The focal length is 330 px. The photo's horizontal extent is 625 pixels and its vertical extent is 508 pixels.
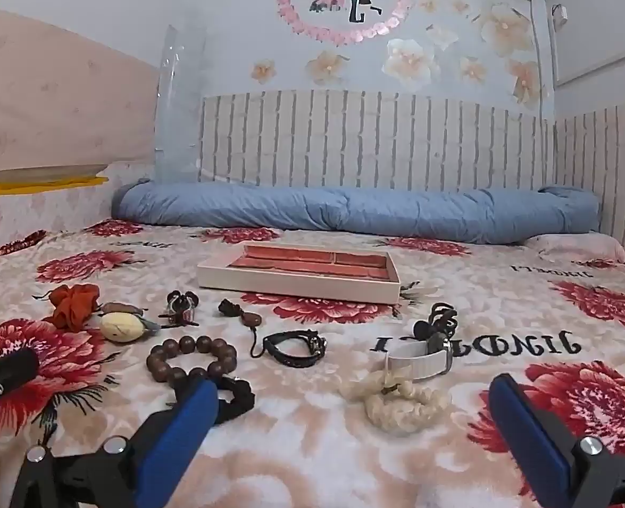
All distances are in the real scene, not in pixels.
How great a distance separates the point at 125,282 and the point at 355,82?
1367mm

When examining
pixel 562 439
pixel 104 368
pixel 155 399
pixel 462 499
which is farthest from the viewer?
pixel 104 368

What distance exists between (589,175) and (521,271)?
0.860 metres

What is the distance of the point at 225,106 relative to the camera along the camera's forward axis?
1550mm

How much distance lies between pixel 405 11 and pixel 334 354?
5.675 feet

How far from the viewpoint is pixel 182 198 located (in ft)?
4.025

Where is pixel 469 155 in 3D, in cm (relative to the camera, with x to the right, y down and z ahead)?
(75.1, -49.6, 141.9)

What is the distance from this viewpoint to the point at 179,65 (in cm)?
150.5

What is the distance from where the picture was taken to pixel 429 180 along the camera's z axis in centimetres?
148.0

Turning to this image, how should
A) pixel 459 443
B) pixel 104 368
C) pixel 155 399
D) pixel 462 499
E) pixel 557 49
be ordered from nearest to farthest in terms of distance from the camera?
pixel 462 499 < pixel 459 443 < pixel 155 399 < pixel 104 368 < pixel 557 49

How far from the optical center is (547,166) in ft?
4.416

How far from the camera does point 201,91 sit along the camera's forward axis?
154.9 cm

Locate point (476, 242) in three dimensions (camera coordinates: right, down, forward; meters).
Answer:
(0.576, -0.047, 1.059)

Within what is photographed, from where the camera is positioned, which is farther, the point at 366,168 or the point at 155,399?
the point at 366,168

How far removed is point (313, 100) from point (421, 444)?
1.570 meters

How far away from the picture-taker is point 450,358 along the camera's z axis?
0.964 ft

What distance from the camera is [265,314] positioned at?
0.446 metres

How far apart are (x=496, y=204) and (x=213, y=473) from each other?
1189mm

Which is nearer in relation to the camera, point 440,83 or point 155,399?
point 155,399

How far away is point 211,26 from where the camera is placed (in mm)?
1461

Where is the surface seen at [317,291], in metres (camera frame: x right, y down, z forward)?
(0.007, 0.058, 0.508)

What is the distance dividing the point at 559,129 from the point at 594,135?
0.317 meters

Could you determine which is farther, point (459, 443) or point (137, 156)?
point (137, 156)
